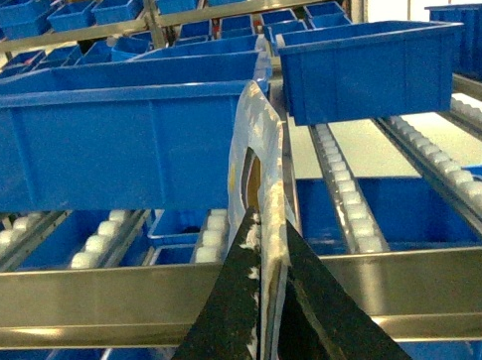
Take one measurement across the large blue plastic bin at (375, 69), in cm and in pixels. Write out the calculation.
Real size ≈ 32.3 cm
Edges: (285, 79), (451, 62)
Size in the image = sqrt((451 - 285)^2 + (79 - 62)^2) = 167 px
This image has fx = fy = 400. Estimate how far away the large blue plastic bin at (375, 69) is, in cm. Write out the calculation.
Distance = focal length * real size / size in the image = 400 * 32.3 / 167 = 77.4 cm
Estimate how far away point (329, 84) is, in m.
0.786
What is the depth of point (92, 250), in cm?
48.5
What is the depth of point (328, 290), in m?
0.069
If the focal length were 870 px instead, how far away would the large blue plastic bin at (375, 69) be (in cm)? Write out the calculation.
Distance = focal length * real size / size in the image = 870 * 32.3 / 167 = 168.3 cm
